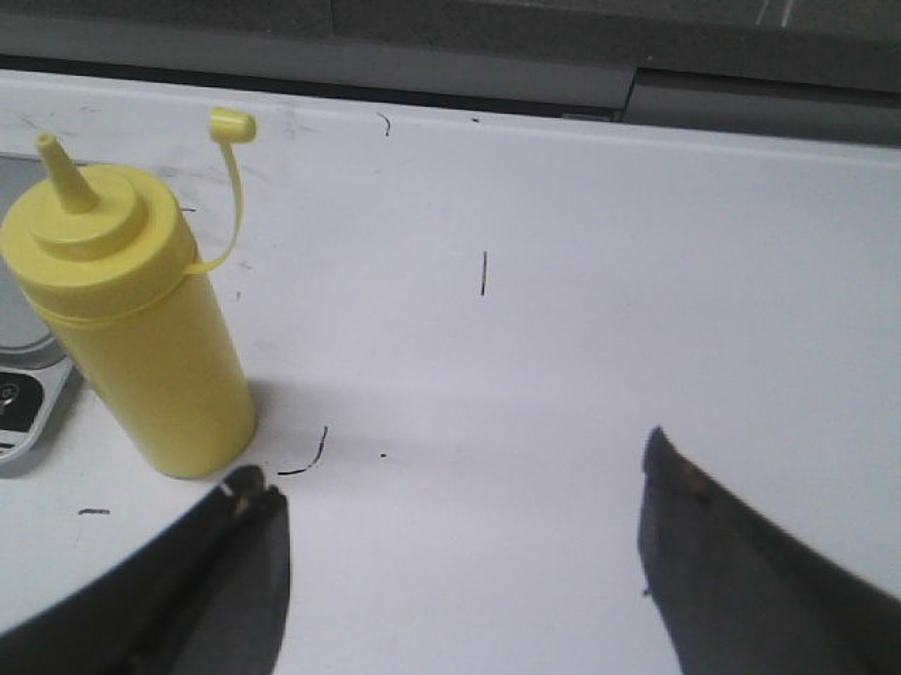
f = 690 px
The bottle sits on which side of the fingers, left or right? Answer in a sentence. The answer is left.
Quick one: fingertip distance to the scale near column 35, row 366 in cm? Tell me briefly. 33.2 centimetres in a straight line.
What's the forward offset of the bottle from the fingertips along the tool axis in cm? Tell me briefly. 12.8 centimetres forward.
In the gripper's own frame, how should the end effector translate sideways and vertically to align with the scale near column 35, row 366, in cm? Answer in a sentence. Move 21.8 centimetres left and 7.9 centimetres down.
